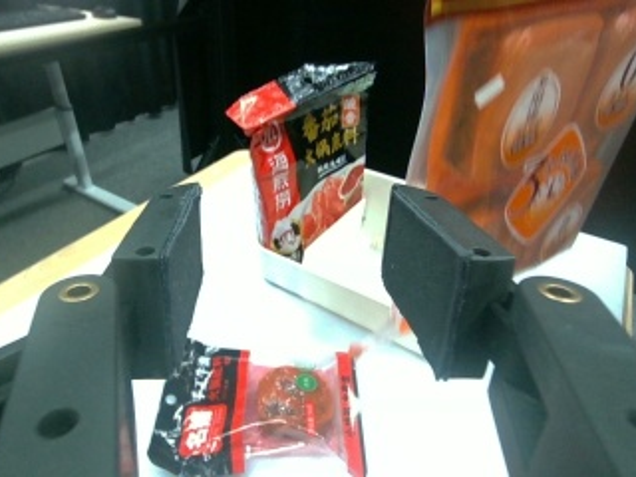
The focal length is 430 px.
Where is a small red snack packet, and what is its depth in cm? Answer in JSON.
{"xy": [255, 412], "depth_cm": 31.7}
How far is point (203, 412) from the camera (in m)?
0.33
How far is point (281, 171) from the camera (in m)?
0.39
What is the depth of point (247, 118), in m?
0.34
